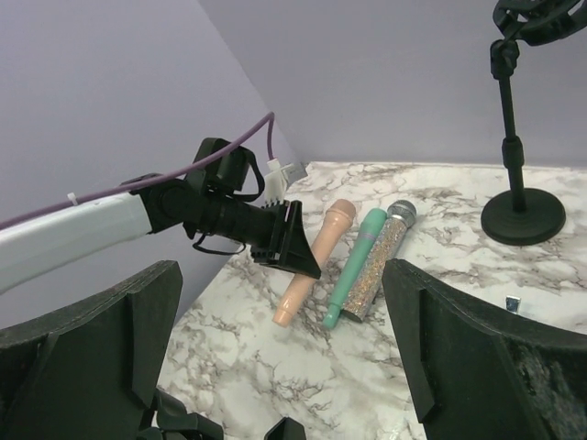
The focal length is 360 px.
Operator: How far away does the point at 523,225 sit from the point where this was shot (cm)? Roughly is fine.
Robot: 52 cm
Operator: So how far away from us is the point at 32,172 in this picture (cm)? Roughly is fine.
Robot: 61 cm
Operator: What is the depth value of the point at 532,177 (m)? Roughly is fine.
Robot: 0.59 m
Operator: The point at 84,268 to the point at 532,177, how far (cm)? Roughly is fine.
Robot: 82 cm
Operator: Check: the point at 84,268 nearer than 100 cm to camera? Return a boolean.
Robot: true
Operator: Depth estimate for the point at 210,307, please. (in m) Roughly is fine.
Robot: 0.76 m
